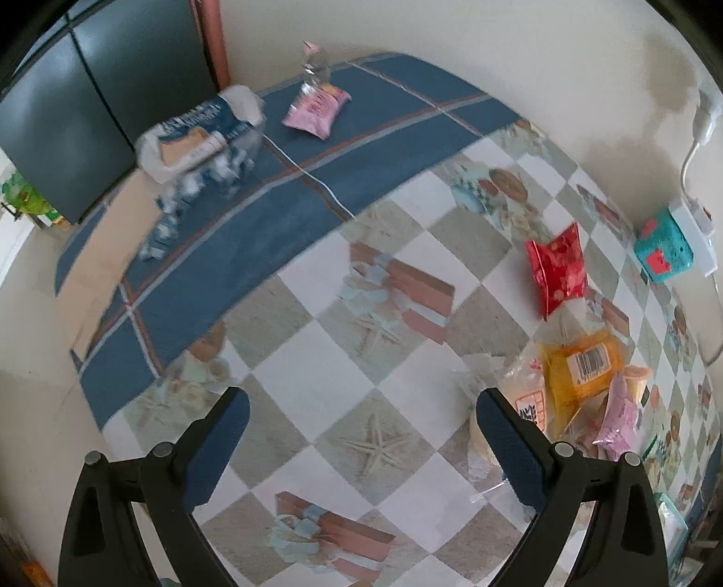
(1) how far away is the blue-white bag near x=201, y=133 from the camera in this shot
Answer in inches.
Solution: 9.3 in.
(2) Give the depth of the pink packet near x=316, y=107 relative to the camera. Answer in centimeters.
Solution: 25.6 cm.
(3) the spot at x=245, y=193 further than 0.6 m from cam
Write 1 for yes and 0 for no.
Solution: 0
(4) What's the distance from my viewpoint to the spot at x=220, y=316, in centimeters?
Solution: 20.0 cm.
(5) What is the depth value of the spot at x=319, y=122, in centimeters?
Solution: 26.1 cm.
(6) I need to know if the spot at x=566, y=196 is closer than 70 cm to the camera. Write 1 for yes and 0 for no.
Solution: 1
